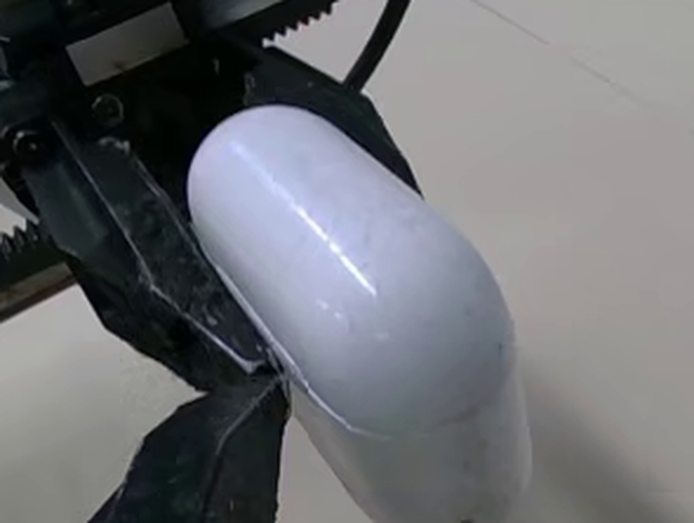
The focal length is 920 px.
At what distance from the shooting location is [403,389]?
84 millimetres

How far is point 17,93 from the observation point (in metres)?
0.157

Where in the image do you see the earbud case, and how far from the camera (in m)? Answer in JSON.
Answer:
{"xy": [354, 319], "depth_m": 0.085}

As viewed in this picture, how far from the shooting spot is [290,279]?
0.091 m

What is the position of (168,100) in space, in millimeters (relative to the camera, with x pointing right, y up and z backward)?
(-31, 28, -166)

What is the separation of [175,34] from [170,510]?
11.2 cm

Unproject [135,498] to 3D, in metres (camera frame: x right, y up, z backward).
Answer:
(-0.017, -0.019, -0.073)

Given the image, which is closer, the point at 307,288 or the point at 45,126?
the point at 307,288

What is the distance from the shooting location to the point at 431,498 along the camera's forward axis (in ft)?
0.301

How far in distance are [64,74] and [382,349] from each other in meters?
0.098

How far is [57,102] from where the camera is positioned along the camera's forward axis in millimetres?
157

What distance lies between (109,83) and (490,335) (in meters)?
0.100

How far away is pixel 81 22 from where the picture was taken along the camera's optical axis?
0.158 metres

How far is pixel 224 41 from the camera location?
166mm

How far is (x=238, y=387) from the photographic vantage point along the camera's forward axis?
8.4cm

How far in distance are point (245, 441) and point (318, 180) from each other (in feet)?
0.096
